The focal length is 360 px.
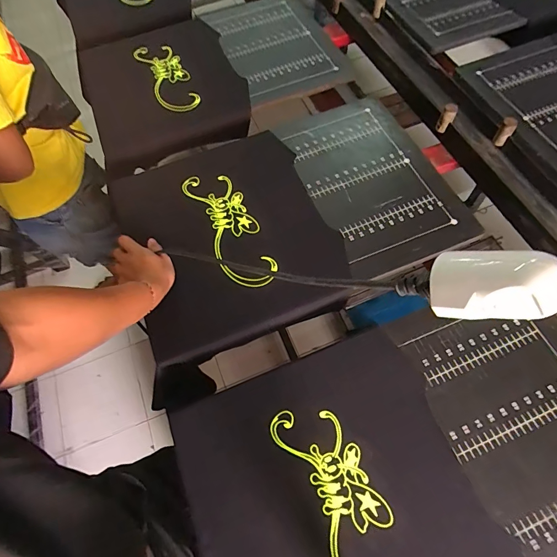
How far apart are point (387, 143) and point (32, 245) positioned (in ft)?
4.957

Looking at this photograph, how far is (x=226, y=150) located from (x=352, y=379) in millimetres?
511

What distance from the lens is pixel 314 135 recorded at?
29.96 inches

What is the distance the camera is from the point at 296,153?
74.5 cm

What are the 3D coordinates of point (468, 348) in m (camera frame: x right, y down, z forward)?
(0.287, 0.106, 0.541)

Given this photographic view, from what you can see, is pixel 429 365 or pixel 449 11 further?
pixel 449 11

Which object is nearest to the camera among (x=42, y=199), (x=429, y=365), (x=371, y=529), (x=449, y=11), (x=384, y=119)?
(x=371, y=529)

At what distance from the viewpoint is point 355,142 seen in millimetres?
742

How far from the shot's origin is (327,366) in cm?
53.5

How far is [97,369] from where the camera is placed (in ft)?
4.944

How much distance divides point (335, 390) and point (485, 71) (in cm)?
80.5

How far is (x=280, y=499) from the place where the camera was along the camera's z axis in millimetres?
463

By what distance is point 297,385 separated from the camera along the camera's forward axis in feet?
1.738

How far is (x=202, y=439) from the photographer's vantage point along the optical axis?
0.490 metres

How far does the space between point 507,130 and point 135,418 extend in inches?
59.38

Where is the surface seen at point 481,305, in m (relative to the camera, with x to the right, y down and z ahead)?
(0.116, 0.015, 0.205)

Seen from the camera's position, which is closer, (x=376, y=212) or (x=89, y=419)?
(x=376, y=212)

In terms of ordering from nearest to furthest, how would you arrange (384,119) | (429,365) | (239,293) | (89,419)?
1. (429,365)
2. (239,293)
3. (384,119)
4. (89,419)

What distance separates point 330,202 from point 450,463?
0.469 meters

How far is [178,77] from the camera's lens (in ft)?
2.937

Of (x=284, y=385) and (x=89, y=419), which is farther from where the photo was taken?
(x=89, y=419)

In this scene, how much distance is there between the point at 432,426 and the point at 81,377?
1461mm

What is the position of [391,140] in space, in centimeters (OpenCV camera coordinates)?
(23.0, -28.0, 72.9)
